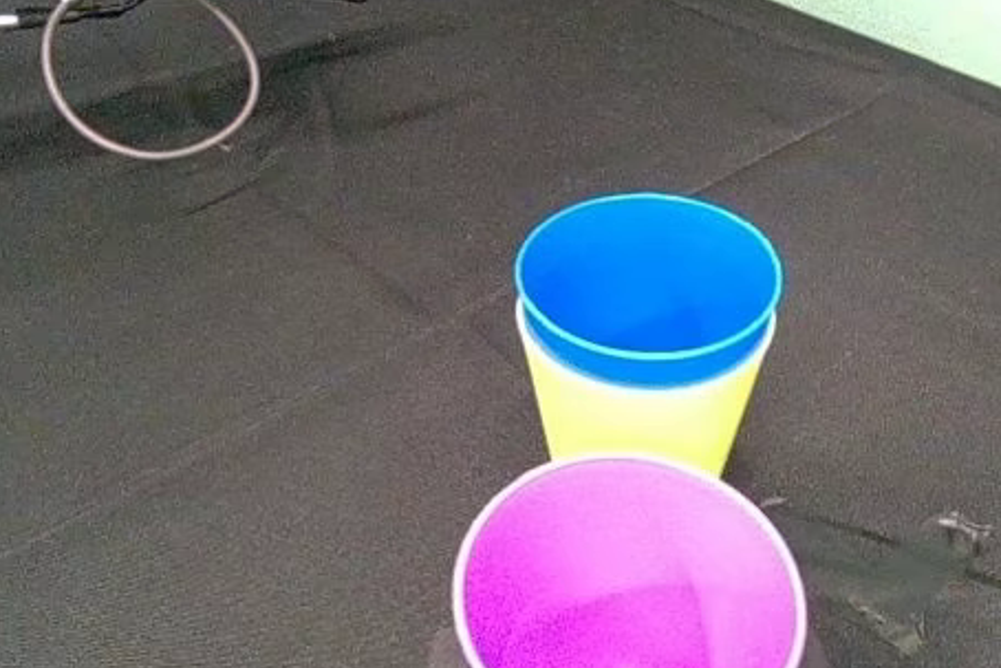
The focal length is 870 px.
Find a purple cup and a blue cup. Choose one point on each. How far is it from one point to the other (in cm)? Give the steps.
Purple cup: at (631, 596), depth ≈ 18.9 cm
Blue cup: at (651, 292), depth ≈ 24.4 cm
Offset in the image plane ≈ 7.2 cm
Depth offset = 24.4 - 18.9 = 5.5 cm
Straight-line distance = sqrt(offset in the image plane^2 + depth offset^2) = sqrt(7.2^2 + 5.5^2) = 9.1 cm
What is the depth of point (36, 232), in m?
0.388
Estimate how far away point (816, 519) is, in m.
0.270
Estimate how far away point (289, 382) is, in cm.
31.7
